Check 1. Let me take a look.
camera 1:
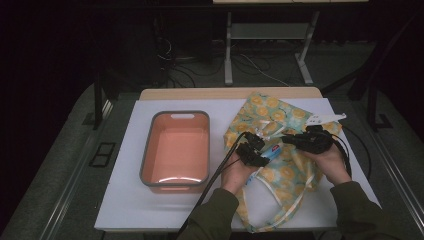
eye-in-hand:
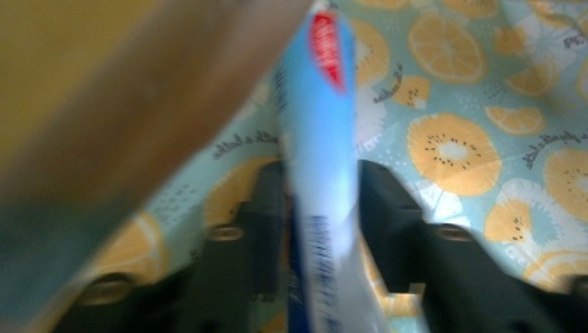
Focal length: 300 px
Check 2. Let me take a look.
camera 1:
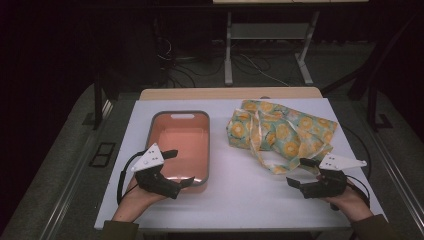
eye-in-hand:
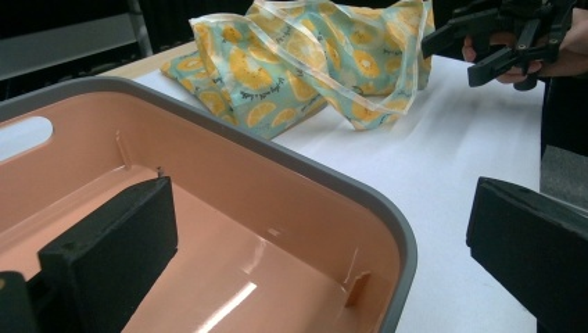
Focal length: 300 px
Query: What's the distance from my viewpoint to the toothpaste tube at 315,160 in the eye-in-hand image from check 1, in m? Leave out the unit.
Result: 0.083
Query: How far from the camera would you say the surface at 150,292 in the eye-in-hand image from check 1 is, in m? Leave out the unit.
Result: 0.060
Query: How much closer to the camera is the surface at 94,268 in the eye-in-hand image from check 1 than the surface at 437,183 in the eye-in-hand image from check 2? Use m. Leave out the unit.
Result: 0.190
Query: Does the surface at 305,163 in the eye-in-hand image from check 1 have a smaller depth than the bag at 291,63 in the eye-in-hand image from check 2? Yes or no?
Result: yes
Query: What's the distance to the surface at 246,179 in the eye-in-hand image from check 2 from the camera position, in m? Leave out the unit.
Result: 0.212
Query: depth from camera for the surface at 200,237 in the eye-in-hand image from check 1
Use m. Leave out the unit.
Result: 0.114
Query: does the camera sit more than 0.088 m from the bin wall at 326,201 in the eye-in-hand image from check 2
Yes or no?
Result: yes
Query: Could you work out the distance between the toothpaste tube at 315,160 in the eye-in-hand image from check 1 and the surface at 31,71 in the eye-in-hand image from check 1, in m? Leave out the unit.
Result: 0.106
